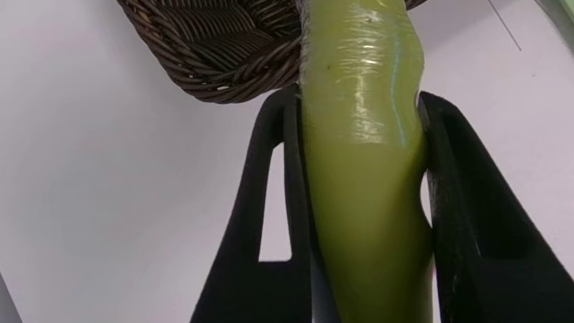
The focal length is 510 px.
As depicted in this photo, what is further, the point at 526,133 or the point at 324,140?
the point at 526,133

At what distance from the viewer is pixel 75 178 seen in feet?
1.248

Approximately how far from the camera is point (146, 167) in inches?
14.39

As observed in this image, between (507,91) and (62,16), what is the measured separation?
0.319 metres

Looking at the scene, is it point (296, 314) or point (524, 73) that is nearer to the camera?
point (296, 314)

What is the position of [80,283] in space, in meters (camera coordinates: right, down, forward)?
(-0.147, 0.086, 0.381)

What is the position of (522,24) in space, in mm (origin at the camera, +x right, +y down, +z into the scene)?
(146, -84, 298)

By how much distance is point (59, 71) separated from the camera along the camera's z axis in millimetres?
382

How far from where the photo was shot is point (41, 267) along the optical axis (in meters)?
0.389

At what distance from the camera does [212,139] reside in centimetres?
35.2

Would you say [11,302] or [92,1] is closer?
[92,1]

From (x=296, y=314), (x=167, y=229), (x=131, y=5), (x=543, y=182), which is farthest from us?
(x=167, y=229)

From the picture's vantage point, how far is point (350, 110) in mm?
108

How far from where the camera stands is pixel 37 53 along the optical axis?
38.7 cm

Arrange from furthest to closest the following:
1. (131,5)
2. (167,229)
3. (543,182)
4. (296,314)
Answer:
1. (167,229)
2. (543,182)
3. (131,5)
4. (296,314)

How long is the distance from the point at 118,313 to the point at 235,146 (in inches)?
5.74

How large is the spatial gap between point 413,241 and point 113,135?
307 millimetres

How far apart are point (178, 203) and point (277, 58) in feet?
0.533

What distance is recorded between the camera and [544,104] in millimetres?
296

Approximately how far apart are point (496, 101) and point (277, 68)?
15.1 cm

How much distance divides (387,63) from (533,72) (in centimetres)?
22.9

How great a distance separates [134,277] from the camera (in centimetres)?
37.0

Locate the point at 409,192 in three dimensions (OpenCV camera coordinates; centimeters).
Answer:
(2.6, 0.6, 10.7)
